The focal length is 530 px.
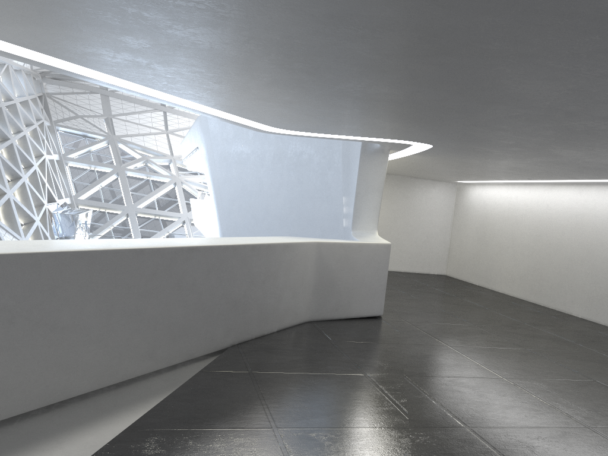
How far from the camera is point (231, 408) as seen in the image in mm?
6098

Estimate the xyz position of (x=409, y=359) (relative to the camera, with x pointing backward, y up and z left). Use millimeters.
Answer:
(-8907, -2225, -1783)

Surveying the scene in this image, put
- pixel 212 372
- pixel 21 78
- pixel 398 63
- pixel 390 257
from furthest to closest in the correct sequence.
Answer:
1. pixel 21 78
2. pixel 390 257
3. pixel 212 372
4. pixel 398 63

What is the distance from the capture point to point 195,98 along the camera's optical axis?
24.6ft

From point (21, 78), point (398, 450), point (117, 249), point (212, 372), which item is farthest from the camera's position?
point (21, 78)

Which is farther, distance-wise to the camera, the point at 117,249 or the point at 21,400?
the point at 117,249

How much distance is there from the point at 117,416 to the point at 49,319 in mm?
1293

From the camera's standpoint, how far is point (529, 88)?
5587 mm

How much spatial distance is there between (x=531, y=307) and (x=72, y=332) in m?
13.9

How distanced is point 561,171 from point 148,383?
35.3ft

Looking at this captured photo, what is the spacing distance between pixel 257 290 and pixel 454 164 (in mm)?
7665

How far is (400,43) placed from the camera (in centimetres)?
446

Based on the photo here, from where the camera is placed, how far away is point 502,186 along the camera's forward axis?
18939 mm

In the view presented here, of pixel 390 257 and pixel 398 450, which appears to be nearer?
pixel 398 450

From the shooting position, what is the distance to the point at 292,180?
1836cm

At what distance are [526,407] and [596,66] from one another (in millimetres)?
4668

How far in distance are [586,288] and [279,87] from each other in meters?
12.4

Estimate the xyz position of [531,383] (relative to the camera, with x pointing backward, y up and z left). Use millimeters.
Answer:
(-8287, -2453, -3574)

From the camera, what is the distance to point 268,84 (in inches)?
249

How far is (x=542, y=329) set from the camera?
12.7m

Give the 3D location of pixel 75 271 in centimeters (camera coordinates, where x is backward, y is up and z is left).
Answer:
(-578, -47, 251)

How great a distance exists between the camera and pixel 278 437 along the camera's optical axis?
216 inches

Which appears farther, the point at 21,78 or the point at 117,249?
the point at 21,78
